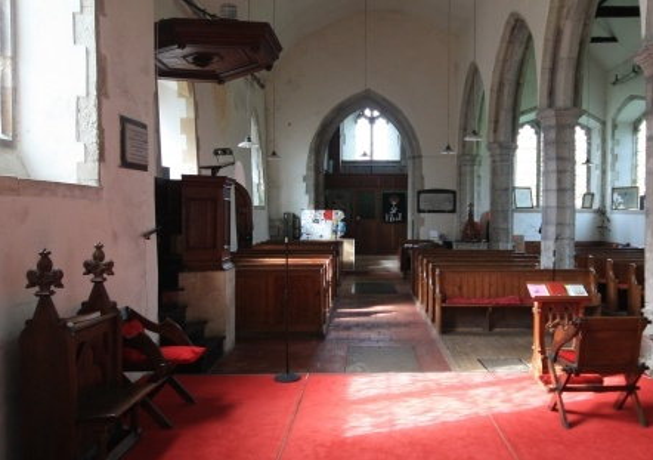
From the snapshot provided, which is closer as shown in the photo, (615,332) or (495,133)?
(615,332)

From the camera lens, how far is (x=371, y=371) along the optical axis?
517cm

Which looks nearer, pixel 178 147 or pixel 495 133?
pixel 178 147

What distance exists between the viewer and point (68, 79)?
13.0ft

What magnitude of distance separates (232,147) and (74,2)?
7961mm

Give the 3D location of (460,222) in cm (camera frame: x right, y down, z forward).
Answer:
(348, -20, 1561)

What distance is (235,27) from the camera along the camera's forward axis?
543 cm

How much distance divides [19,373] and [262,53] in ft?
11.8

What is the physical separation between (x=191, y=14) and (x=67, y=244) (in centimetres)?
628

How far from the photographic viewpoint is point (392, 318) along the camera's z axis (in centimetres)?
798

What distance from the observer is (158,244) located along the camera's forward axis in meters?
6.24

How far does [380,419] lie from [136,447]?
144 cm

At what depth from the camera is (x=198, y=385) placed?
4798mm

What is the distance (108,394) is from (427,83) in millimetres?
13851

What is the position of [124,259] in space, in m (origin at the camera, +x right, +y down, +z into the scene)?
(-1.42, 0.21, 4.51)

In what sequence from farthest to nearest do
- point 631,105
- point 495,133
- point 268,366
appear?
1. point 631,105
2. point 495,133
3. point 268,366

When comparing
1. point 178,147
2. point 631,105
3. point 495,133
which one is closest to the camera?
point 178,147

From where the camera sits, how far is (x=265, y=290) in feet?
22.3

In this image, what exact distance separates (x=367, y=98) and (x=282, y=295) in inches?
412

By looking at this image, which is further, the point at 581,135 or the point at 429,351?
the point at 581,135

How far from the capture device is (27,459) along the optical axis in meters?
3.15

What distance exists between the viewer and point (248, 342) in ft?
21.7

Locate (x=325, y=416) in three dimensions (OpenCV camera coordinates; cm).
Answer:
(1, 119, 396)
